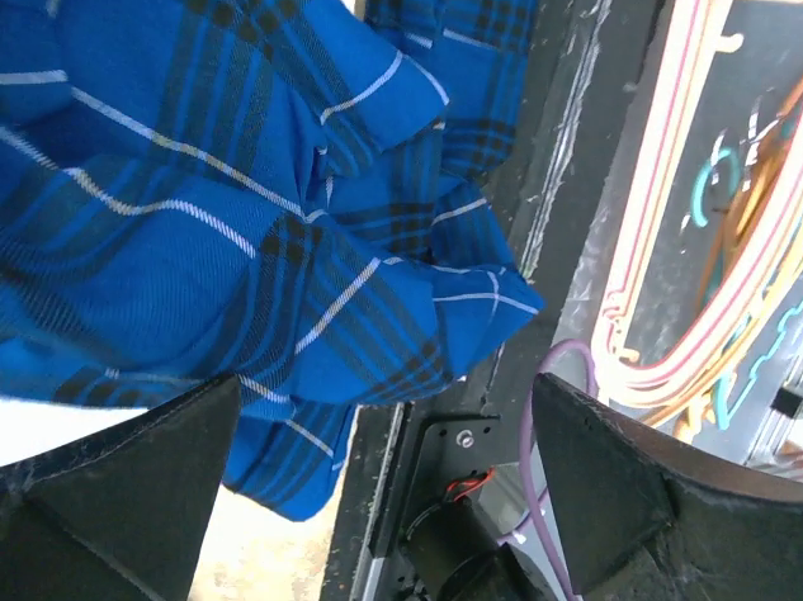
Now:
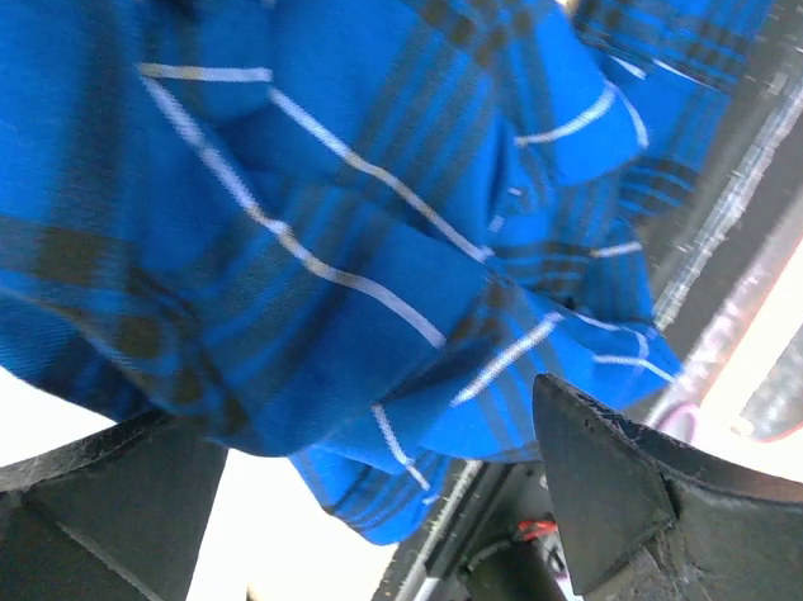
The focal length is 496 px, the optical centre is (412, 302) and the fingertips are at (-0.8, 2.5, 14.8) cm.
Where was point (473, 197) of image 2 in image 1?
[277, 157]
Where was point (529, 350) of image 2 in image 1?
[361, 287]
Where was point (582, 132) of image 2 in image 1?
[378, 95]
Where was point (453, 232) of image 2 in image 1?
[265, 191]
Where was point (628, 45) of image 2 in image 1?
[414, 21]
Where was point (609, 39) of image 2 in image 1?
[397, 19]
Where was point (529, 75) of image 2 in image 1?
[310, 49]
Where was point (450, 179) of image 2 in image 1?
[249, 142]
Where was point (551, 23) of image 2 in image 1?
[318, 4]
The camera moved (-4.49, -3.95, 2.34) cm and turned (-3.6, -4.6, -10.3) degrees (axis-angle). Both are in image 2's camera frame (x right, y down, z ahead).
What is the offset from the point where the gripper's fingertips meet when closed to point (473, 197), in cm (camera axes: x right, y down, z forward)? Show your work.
Match in image 1: (277, 157)
Lens distortion: small
With the camera's turn undone = (277, 157) rotated by (3.6, 4.6, 10.3) degrees = (347, 107)
Disparity in x = 347 - 473 = -126 px
Pixels from centre = 347 - 412 = -65 px
Depth = (focal length * move right - pixels from centre * move ahead) / disparity = (496 * (-4.49) - (-65) * 2.34) / (-126) = (-2227.04 - (-152.1)) / (-126) = -2074.94 / (-126) = 16.5 cm
Right of the camera = (x - centre x) * depth / focal length = (473 - 412) * 16.5 / 496 = 2.0 cm
Down from the camera = (y - centre y) * depth / focal length = (197 - 302) * 16.5 / 496 = -3.5 cm
Offset = (right, down, depth) - fingertips = (2.0, -3.5, 16.5) - (-0.8, 2.5, 14.8) = (2.8, -6.0, 1.7) cm
Between the fingers? no
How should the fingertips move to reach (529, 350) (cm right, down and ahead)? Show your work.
Match in image 1: (361, 287)
Lens distortion: small
With the camera's turn undone = (361, 287) rotated by (3.6, 4.6, 10.3) degrees = (407, 251)
Disparity in x = 407 - 529 = -122 px
Pixels from centre = 407 - 412 = -5 px
Depth = (focal length * move right - pixels from centre * move ahead) / disparity = (496 * (-4.49) - (-5) * 2.34) / (-122) = (-2227.04 - (-11.7)) / (-122) = -2215.34 / (-122) = 18.2 cm
Right of the camera = (x - centre x) * depth / focal length = (529 - 412) * 18.2 / 496 = 4.3 cm
Down from the camera = (y - centre y) * depth / focal length = (350 - 302) * 18.2 / 496 = 1.8 cm
Offset = (right, down, depth) - fingertips = (4.3, 1.8, 18.2) - (-0.8, 2.5, 14.8) = (5.1, -0.7, 3.4) cm
Between the fingers? no
